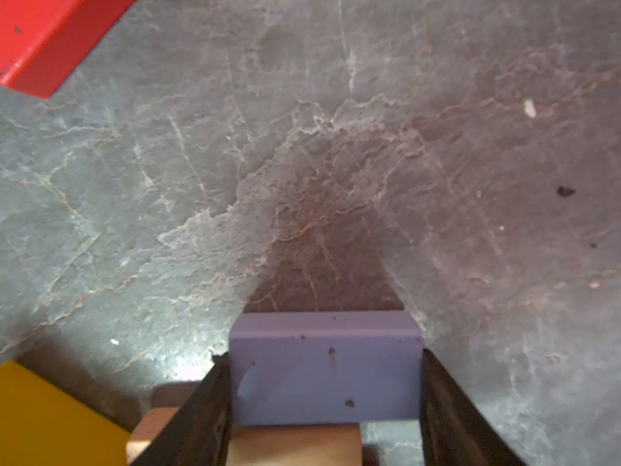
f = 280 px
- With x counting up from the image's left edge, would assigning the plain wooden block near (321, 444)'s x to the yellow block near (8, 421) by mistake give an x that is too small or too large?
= too large
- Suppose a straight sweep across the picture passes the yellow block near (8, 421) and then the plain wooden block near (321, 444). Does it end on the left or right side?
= right
